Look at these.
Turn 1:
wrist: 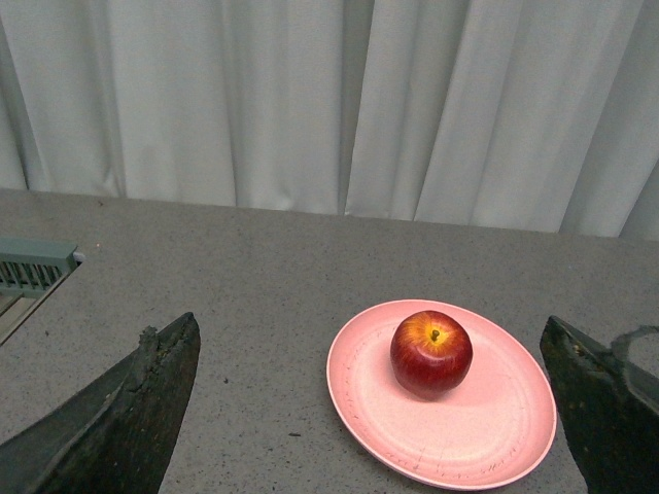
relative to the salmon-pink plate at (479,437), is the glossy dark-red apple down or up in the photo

up

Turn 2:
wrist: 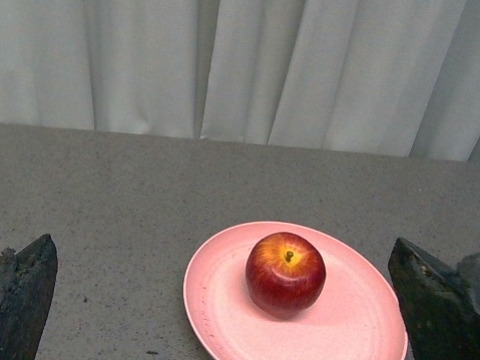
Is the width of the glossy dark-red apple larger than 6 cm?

yes

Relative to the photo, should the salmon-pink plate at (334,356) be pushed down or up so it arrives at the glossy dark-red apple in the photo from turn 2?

up

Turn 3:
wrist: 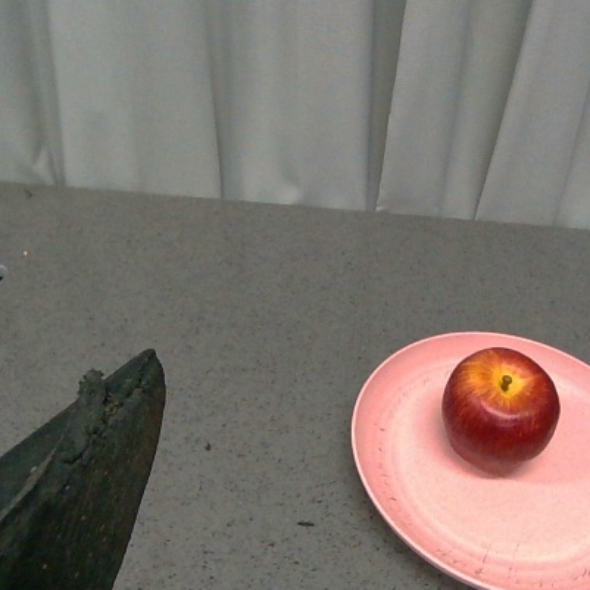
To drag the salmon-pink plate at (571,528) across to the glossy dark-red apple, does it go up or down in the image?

up

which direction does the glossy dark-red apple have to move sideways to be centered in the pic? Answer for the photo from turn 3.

left

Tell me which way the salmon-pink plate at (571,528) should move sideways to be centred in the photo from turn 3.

left

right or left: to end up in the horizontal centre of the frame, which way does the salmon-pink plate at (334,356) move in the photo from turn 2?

left

